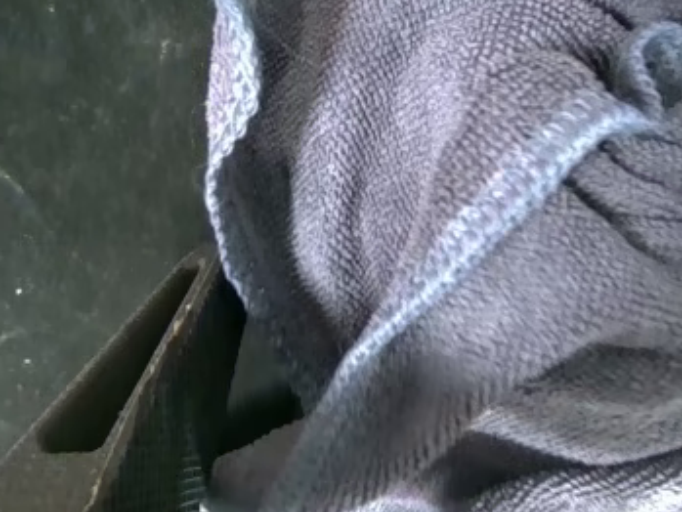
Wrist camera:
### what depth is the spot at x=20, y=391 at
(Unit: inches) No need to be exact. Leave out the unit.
6

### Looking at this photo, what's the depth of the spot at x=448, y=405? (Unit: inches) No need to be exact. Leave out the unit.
3

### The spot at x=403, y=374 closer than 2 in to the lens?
no

